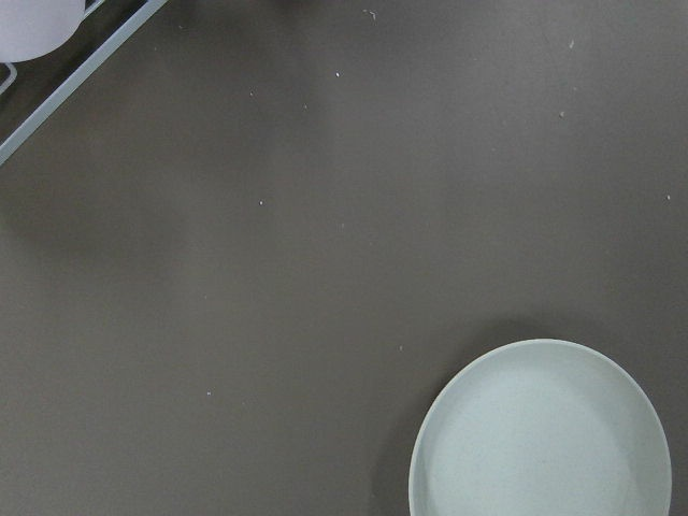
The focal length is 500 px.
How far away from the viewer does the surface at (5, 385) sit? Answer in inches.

about 12.4 inches

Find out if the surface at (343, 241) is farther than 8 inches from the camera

yes

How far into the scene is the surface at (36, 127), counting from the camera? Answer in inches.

about 12.9 inches

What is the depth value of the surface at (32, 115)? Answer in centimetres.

about 32.3 centimetres

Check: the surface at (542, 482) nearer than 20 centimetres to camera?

no

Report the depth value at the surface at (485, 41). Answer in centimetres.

about 39.0 centimetres

